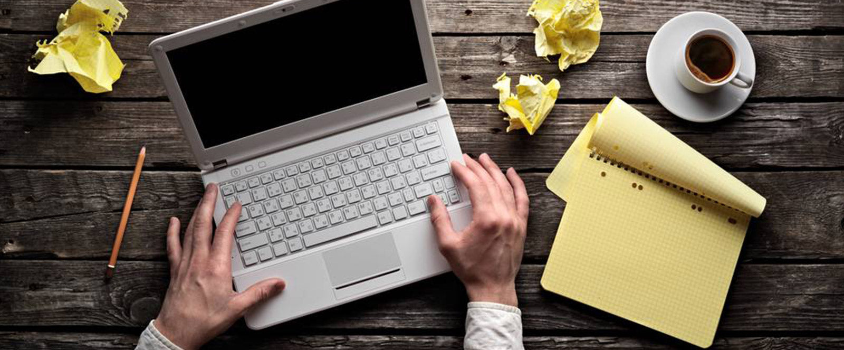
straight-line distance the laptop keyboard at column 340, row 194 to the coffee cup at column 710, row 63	465 millimetres
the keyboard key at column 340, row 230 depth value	1061 millimetres
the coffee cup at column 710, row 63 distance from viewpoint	1098 millimetres
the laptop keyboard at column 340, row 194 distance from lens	1066 millimetres
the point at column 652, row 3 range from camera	1137 millimetres
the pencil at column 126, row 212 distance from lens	1114 millimetres
